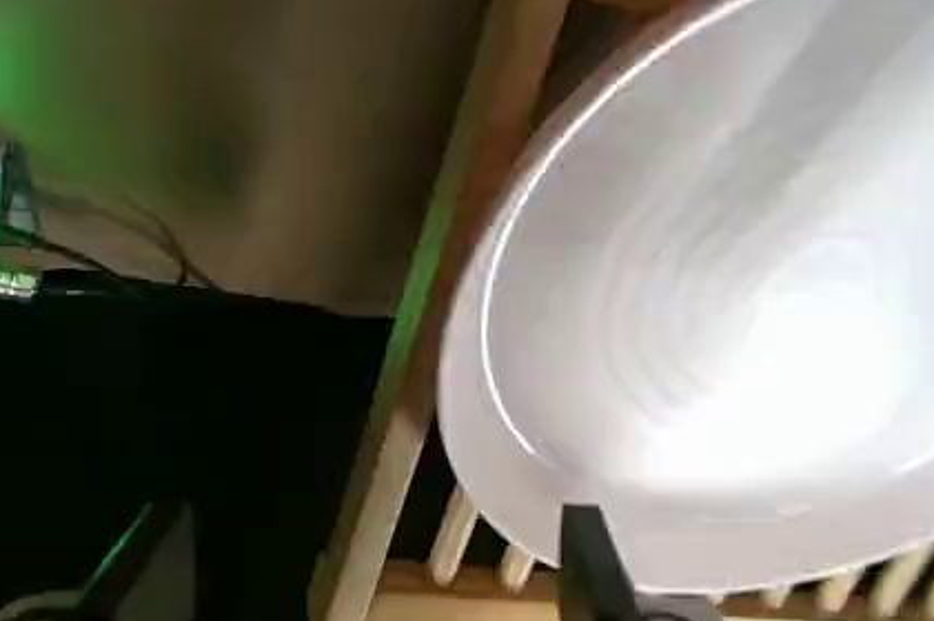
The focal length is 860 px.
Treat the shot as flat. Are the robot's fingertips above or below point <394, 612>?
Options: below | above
above
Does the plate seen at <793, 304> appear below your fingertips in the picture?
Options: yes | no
no
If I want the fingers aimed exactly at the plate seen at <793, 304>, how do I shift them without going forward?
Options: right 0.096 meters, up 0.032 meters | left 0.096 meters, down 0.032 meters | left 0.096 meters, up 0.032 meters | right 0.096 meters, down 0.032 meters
right 0.096 meters, up 0.032 meters
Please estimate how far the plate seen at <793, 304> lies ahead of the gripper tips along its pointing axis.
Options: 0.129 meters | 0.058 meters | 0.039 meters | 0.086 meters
0.058 meters
